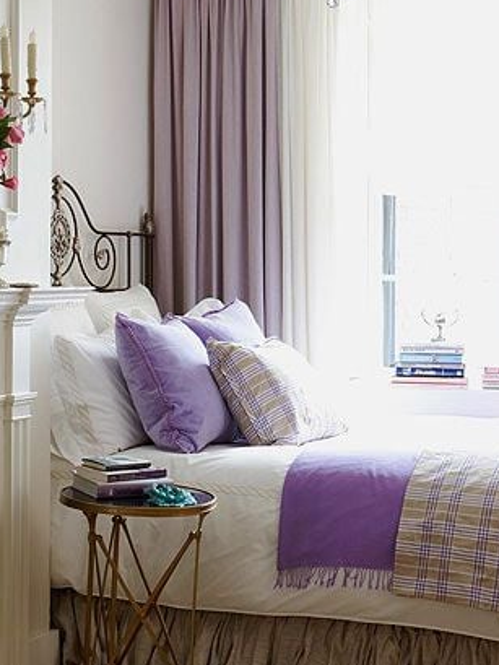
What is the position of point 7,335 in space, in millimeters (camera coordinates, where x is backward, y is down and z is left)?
(-3855, 9, 675)

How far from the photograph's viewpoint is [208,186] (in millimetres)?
5964

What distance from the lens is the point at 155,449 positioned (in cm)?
430

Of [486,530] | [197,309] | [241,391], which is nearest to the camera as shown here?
[486,530]

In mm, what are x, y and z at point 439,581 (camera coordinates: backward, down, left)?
(-3683, 660, -505)

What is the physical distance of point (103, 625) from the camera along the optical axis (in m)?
4.17

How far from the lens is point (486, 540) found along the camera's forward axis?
12.1 feet

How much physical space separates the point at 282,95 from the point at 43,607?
8.68 feet

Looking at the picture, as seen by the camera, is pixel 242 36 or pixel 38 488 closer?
pixel 38 488

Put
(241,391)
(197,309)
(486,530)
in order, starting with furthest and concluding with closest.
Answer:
1. (197,309)
2. (241,391)
3. (486,530)

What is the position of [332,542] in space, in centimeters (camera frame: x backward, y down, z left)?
(-382, 58, -23)

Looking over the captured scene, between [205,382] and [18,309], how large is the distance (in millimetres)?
750

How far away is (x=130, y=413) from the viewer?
173 inches

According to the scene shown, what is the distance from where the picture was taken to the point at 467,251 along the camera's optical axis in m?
6.01

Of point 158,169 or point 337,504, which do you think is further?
point 158,169

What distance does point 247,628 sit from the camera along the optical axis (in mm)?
3972

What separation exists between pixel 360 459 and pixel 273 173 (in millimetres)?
2162

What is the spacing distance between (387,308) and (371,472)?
7.34 feet

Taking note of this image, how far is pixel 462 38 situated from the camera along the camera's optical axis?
5.85 meters

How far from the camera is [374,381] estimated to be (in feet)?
19.5

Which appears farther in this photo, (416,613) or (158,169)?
(158,169)

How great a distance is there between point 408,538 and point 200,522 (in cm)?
56

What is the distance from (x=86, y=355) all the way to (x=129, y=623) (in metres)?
0.84
